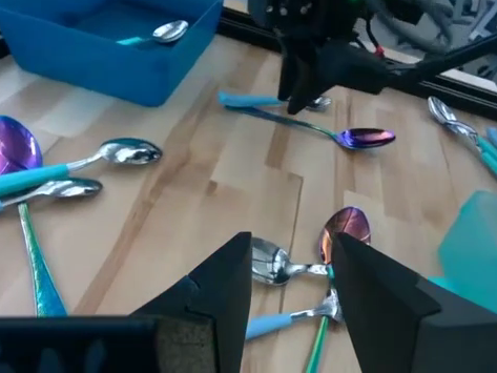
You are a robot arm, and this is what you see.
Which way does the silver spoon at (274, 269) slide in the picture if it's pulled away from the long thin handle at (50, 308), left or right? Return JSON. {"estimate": "right"}
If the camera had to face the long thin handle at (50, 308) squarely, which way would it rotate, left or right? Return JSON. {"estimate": "left"}
